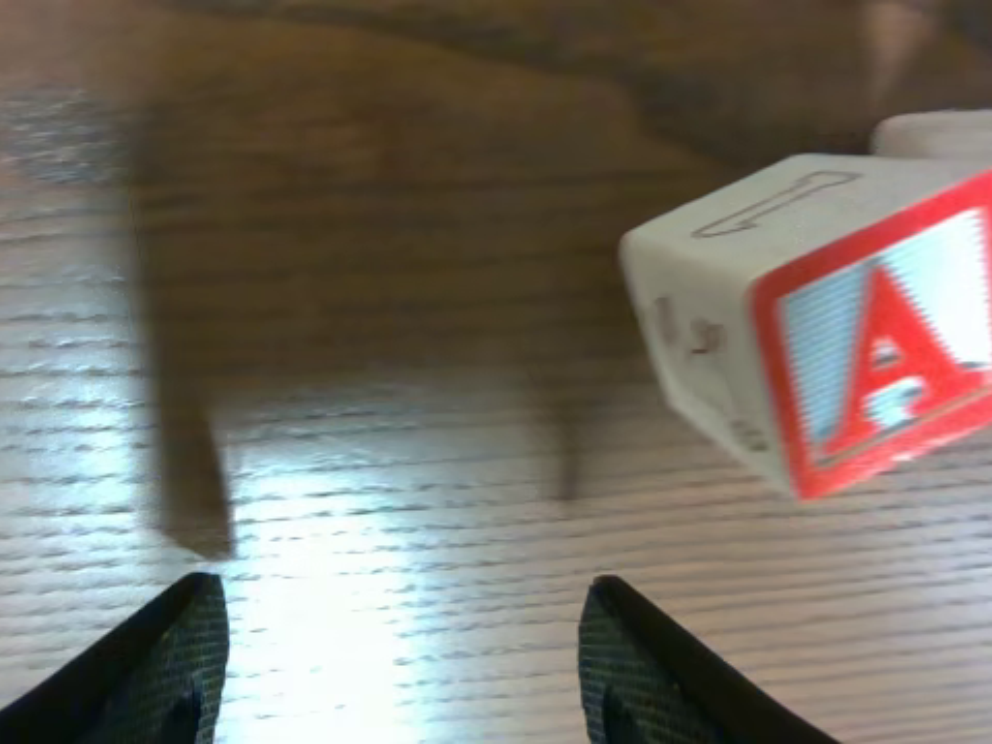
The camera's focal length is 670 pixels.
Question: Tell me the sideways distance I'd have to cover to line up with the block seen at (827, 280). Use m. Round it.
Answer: 0.04 right

